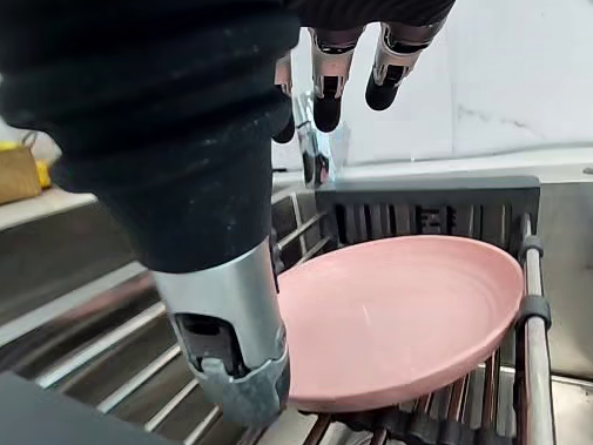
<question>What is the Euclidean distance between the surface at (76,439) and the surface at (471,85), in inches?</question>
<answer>17.0 in</answer>
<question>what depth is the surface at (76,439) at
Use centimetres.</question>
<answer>6.8 cm</answer>
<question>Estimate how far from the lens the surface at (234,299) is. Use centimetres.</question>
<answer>6.6 cm</answer>
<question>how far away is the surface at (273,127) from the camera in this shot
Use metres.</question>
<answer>0.059 m</answer>
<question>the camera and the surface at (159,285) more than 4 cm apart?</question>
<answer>yes</answer>
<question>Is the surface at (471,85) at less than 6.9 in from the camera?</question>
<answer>no</answer>
